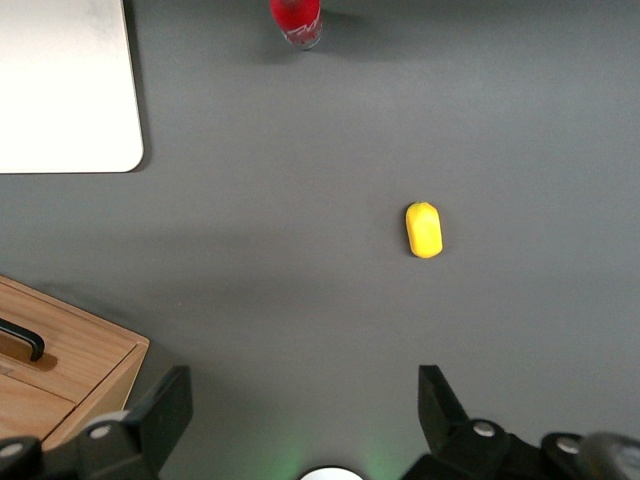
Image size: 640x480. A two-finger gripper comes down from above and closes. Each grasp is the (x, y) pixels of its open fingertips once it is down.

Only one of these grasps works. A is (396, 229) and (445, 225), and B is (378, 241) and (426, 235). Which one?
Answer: A

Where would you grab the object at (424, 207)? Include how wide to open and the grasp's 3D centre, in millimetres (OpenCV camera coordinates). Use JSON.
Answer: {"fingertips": [[399, 232], [443, 224]], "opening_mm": 63, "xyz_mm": [139, -17, 555]}

